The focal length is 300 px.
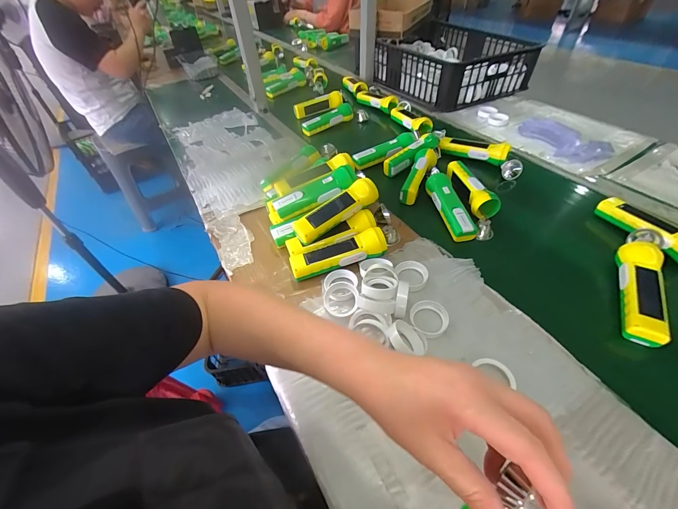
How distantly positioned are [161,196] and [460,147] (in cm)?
162.8

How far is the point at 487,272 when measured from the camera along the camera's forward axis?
0.50m

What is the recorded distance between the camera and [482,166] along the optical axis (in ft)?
2.41

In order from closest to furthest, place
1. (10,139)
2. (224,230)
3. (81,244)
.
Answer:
(224,230) → (10,139) → (81,244)

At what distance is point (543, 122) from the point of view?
0.80m

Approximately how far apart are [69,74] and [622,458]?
1.91 meters

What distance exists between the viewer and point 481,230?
1.848 ft

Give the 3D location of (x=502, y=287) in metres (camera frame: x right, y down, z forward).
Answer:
(0.264, 0.053, 0.483)

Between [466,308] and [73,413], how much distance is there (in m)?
0.44

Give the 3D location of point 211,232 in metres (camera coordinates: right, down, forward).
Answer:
(-0.250, -0.043, 0.586)

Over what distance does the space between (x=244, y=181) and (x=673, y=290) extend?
0.84m

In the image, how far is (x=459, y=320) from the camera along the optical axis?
43.5 centimetres

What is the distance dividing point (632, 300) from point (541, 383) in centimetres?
19.9

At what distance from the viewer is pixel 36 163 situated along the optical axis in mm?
868

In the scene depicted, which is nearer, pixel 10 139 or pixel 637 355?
pixel 637 355

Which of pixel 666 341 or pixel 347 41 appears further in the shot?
pixel 347 41

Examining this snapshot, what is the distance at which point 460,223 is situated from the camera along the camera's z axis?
552 mm

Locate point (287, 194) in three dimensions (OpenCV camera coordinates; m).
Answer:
(-0.094, -0.110, 0.551)

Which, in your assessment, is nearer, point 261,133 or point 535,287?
point 535,287

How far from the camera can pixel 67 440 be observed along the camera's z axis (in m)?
0.16

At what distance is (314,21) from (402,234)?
2.15m

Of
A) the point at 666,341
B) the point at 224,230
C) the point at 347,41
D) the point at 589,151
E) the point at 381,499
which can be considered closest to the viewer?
the point at 381,499

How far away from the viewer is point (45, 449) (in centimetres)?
15.3
